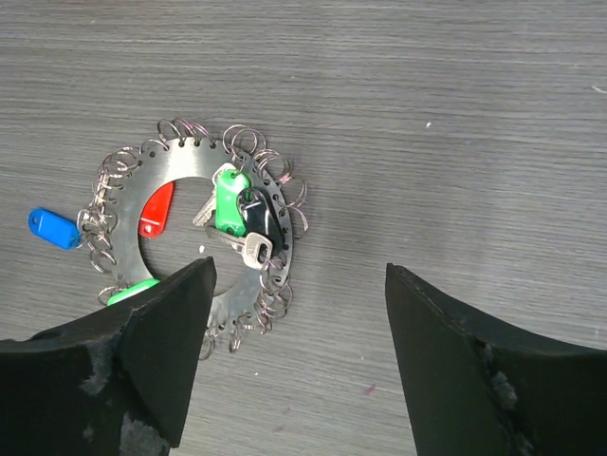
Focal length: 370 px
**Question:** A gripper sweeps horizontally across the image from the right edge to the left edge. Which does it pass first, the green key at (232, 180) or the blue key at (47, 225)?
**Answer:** The green key

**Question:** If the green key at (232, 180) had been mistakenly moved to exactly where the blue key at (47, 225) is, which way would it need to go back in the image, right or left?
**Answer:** Right

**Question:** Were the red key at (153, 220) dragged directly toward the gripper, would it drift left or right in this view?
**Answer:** Right

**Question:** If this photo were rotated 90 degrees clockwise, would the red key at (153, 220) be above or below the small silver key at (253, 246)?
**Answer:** Above

